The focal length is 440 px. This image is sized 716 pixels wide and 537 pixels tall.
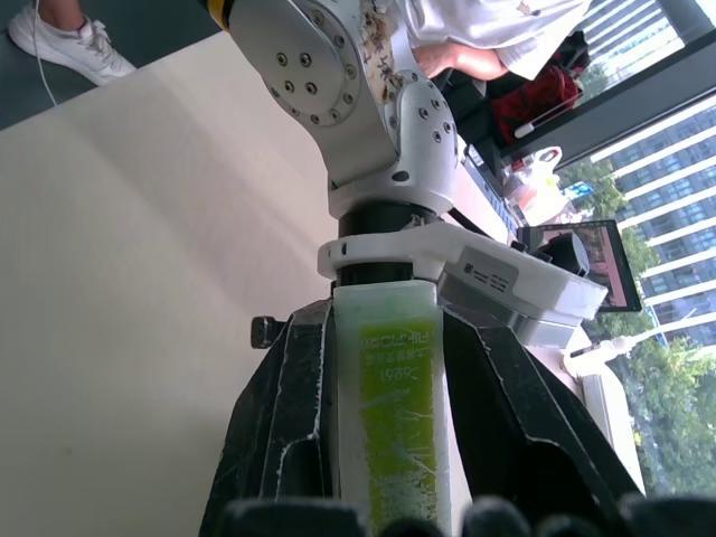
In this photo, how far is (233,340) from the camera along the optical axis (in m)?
0.24

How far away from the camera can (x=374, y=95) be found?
0.16m

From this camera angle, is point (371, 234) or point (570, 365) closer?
point (371, 234)

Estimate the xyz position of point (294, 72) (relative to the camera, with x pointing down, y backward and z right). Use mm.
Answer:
(-75, -168, -22)

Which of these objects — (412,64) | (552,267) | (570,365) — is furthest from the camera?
(570,365)

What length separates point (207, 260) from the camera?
248 mm

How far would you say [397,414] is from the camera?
9.4 centimetres

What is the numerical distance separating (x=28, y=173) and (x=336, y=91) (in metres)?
0.14

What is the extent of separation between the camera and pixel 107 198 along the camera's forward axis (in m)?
0.22

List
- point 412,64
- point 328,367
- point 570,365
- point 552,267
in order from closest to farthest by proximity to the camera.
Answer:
point 328,367 < point 552,267 < point 412,64 < point 570,365

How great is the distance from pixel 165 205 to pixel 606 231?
2.997 ft

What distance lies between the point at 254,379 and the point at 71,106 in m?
0.22

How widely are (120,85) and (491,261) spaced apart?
0.765ft

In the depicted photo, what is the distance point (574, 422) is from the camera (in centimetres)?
6.2

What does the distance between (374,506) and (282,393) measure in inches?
1.85

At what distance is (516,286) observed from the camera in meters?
0.13

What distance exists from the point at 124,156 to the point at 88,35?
906 mm

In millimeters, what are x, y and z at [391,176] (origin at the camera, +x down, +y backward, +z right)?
(-36, -173, 15)

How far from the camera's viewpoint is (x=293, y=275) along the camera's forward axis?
291 mm

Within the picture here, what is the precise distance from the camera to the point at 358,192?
0.18 m

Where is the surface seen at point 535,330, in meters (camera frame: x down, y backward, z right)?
(0.019, -0.134, 0.056)

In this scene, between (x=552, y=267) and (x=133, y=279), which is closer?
(x=552, y=267)
